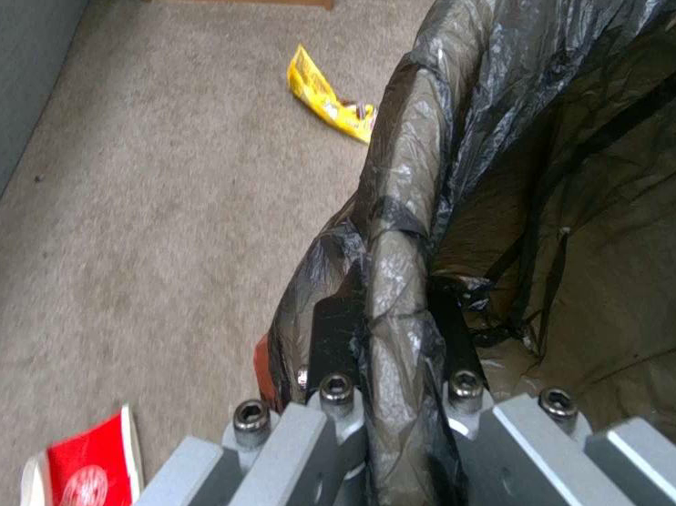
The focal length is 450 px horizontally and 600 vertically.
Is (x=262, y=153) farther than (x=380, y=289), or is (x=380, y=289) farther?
(x=262, y=153)

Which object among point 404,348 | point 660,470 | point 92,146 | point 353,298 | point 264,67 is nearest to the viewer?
point 660,470

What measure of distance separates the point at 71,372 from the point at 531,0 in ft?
1.606

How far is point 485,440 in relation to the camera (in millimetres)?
92

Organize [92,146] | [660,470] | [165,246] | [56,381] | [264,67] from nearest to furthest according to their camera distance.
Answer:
1. [660,470]
2. [56,381]
3. [165,246]
4. [92,146]
5. [264,67]

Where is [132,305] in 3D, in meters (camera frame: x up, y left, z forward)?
(-0.044, 0.231, 0.502)

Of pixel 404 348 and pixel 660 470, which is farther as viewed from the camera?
pixel 404 348

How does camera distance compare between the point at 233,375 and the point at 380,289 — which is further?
the point at 233,375

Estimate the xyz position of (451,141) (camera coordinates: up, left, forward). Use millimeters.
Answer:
(24, -32, 126)

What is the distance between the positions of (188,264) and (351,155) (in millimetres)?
256

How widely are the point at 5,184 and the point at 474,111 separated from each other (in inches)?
25.55

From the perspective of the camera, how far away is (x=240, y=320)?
0.499 metres

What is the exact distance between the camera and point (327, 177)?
0.621 metres

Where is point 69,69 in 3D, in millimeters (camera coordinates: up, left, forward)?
(224, 436, 719)

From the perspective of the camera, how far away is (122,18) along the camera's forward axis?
807 mm

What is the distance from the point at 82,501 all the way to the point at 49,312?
18.4cm

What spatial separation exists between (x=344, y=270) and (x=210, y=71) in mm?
675

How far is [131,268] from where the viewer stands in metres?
0.528

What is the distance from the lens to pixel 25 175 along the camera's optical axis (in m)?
0.592

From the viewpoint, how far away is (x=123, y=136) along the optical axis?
2.109 ft

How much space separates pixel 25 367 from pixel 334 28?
2.032 feet

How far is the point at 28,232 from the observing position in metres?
0.546

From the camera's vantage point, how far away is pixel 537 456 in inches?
3.07
